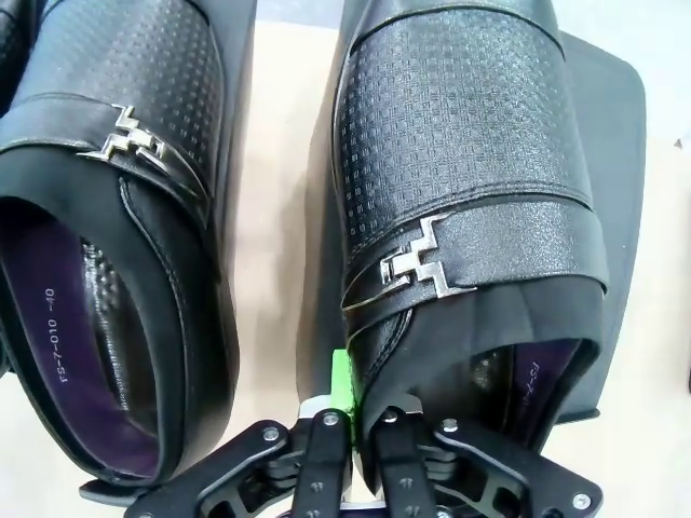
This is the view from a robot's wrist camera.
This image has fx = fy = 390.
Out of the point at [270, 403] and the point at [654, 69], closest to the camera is the point at [270, 403].
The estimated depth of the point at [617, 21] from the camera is 33 cm.
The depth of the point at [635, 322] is 31 cm.
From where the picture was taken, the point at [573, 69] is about 19 cm away.
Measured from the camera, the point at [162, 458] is 11 cm away.
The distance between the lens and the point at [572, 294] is 8 cm.
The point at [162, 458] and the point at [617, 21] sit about 59 cm from each other.
